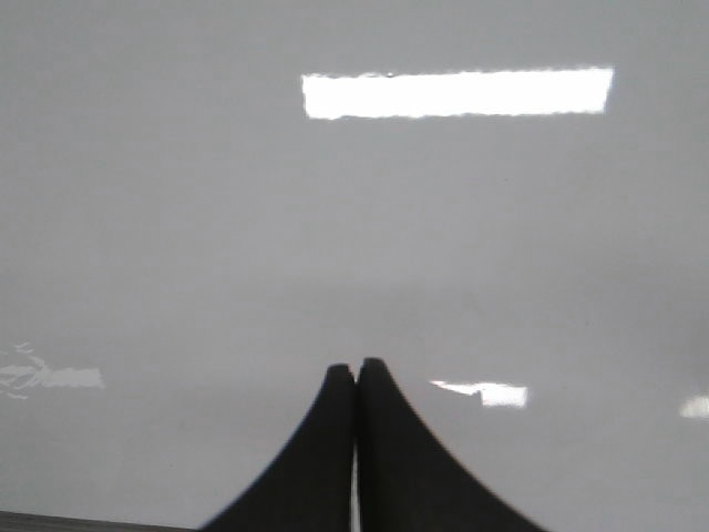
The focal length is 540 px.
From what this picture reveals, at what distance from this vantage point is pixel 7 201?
34.4 centimetres

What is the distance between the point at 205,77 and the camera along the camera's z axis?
1.119ft

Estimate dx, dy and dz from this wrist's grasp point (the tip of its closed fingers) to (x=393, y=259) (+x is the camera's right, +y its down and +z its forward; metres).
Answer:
(0.020, -0.029, 0.203)

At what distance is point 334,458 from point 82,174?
0.32m

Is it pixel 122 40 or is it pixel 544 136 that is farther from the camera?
pixel 122 40

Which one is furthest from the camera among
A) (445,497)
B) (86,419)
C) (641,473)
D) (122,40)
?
(122,40)

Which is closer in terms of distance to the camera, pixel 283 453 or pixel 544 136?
pixel 283 453

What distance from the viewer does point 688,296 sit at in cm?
30.7

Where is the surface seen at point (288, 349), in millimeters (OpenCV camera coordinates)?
(-42, 56, 320)

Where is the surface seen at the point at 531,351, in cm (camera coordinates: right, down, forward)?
(9.8, 5.5, 30.9)

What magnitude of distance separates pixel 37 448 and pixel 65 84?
22.5 centimetres

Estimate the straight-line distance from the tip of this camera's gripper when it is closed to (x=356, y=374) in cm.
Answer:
17.3

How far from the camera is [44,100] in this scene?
35.0 centimetres

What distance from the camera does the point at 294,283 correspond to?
12.74 inches

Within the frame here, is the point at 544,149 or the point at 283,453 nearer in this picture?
the point at 283,453

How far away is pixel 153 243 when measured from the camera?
1.093 ft

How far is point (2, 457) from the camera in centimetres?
32.8

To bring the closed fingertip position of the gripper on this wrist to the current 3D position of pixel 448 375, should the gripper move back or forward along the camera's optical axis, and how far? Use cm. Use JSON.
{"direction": "forward", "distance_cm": 19.4}

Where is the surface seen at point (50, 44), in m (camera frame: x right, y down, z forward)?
(-0.199, -0.135, 0.353)

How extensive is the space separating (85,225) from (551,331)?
0.29 metres

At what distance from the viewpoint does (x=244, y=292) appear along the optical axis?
1.067 ft

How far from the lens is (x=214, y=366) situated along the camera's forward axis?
322 mm

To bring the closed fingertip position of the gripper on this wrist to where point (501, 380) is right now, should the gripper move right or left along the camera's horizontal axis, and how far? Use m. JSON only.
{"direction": "right", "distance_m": 0.080}

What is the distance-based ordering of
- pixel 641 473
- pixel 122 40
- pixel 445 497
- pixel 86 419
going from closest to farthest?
pixel 445 497 < pixel 641 473 < pixel 86 419 < pixel 122 40

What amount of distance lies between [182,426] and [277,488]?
275 millimetres

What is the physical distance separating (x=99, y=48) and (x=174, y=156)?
0.290ft

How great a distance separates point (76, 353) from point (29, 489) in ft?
0.28
